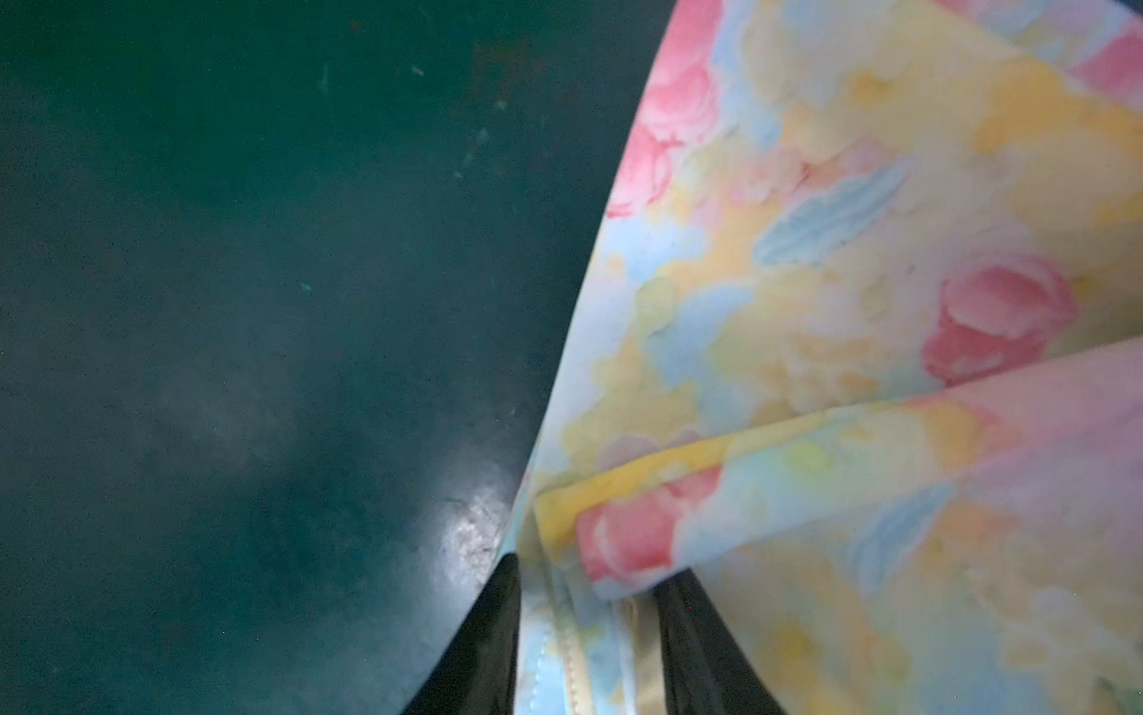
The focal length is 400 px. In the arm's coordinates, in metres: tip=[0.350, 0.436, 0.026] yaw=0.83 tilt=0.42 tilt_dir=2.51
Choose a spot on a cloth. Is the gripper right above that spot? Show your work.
Cloth: at (871, 227)
Spot straight below the gripper: (576, 581)
Error right in the picture ≈ 0.067 m
Error up in the picture ≈ 0.078 m
Picture right, in the arm's axes = (cos(yaw), sin(yaw)) = (cos(0.83), sin(0.83)) = (0.675, 0.738)
Picture up, in the arm's axes = (-sin(yaw), cos(yaw)) = (-0.738, 0.675)
Move = error right × picture right + error up × picture up = 0.067 × (0.675, 0.738) + 0.078 × (-0.738, 0.675) = (-0.012, 0.102) m
Target = tip + move = (0.350, 0.436) + (-0.012, 0.102) = (0.338, 0.538) m
Distance to move = √((-0.012)² + 0.102²) = 0.103 m
Lined up (within 0.02 m)? 0.103 ≥ 0.02, so no
